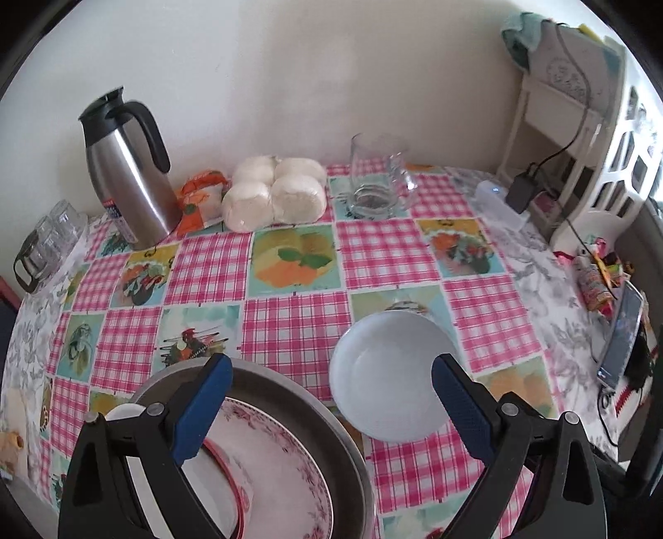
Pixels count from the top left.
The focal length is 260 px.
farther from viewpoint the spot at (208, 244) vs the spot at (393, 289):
The spot at (208, 244)
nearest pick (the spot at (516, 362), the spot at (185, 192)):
The spot at (516, 362)
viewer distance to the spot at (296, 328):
27.3 centimetres
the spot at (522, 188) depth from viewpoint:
31.9 centimetres
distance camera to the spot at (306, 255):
32.9 centimetres
